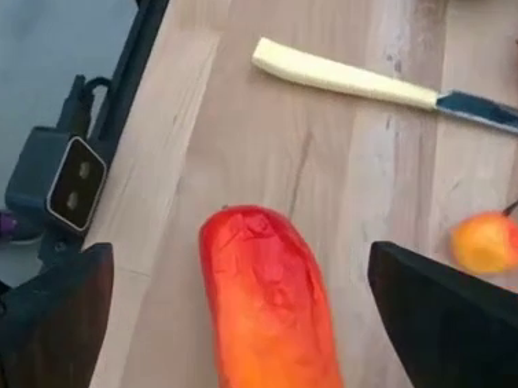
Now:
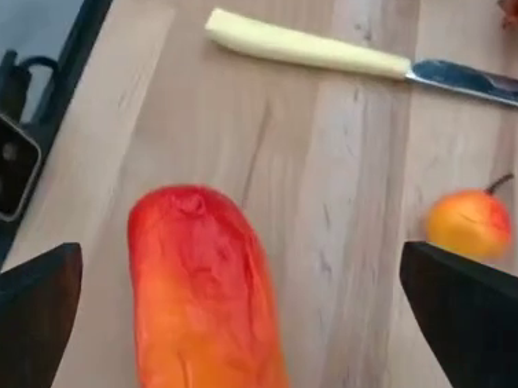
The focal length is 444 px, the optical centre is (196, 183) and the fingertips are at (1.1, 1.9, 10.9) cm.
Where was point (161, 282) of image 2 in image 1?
[237, 293]
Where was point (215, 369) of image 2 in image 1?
[285, 366]
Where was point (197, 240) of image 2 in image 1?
[266, 256]
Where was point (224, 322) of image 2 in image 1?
[291, 327]
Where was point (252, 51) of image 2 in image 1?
[297, 80]
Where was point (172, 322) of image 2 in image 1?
[248, 327]
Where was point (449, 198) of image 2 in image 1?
[473, 220]
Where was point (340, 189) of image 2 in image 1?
[376, 207]
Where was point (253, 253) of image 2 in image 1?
[313, 268]
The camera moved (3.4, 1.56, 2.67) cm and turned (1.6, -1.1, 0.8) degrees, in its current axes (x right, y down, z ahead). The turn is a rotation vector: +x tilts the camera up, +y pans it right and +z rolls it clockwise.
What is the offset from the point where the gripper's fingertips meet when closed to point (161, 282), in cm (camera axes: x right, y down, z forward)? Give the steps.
Match in image 1: (237, 293)
Lens distortion: small
With the camera's turn undone = (237, 293) rotated by (-1.6, 1.1, -0.8) degrees = (248, 306)
Parallax in x = 248 − 161 = 87 px
Pixels from centre = 248 − 196 = 52 px
Depth = (focal length × move right − pixels from centre × move ahead) ÷ parallax = (444 × 3.4 − 52 × 2.67) ÷ 87 = (1509.6 − 138.84) ÷ 87 = 1370.76 ÷ 87 = 15.8 cm
Right of the camera = (x − centre x) × depth ÷ focal length = (161 − 196) × 15.8 ÷ 444 = -1.2 cm
Down from the camera = (y − centre y) × depth ÷ focal length = (282 − 183) × 15.8 ÷ 444 = 3.5 cm
From the fingertips = (right, down, depth) − fingertips = (-1.2, 3.5, 15.8) − (1.1, 1.9, 10.9) = (-2.3, 1.6, 4.9) cm
Between the fingers? no
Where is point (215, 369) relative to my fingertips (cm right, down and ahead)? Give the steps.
Match in image 1: (285, 366)
Lens distortion: small
With the camera's turn undone = (285, 366) rotated by (-1.6, 1.1, -0.8) degrees = (298, 380)
Parallax in x = 298 − 215 = 83 px
Pixels from centre = 298 − 196 = 102 px
Depth = (focal length × move right − pixels from centre × move ahead) ÷ parallax = (444 × 3.4 − 102 × 2.67) ÷ 83 = (1509.6 − 272.34) ÷ 83 = 1237.26 ÷ 83 = 14.9 cm
Right of the camera = (x − centre x) × depth ÷ focal length = (215 − 196) × 14.9 ÷ 444 = 0.6 cm
Down from the camera = (y − centre y) × depth ÷ focal length = (369 − 183) × 14.9 ÷ 444 = 6.2 cm
From the fingertips = (right, down, depth) − fingertips = (0.6, 6.2, 14.9) − (1.1, 1.9, 10.9) = (-0.5, 4.3, 4.0) cm
Between the fingers? no
